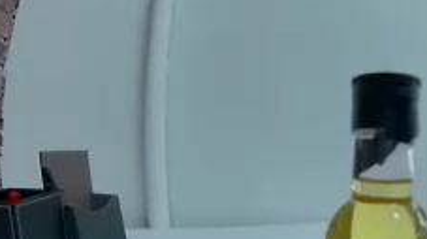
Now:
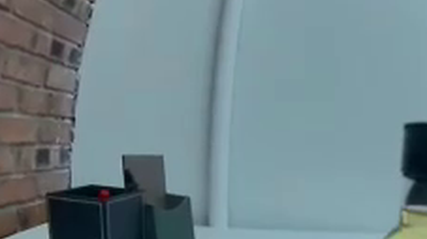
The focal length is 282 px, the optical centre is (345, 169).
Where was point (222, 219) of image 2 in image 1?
[163, 219]
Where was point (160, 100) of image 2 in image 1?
[91, 93]
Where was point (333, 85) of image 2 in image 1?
[277, 69]
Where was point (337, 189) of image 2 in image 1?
[286, 179]
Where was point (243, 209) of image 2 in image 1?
[184, 208]
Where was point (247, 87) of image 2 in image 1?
[183, 74]
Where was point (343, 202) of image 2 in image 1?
[293, 193]
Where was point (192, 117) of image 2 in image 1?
[125, 110]
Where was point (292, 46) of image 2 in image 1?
[232, 28]
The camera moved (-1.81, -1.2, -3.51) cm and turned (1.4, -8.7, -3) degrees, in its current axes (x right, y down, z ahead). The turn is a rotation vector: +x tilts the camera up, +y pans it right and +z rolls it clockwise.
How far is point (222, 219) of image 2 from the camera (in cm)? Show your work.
Match in image 1: (163, 219)
Lens distortion: too large to triangulate
Depth by eye ≈ 59.3 cm
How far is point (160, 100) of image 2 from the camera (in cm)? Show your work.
Match in image 1: (91, 93)
Lens distortion: too large to triangulate
Depth by eye ≈ 56.4 cm
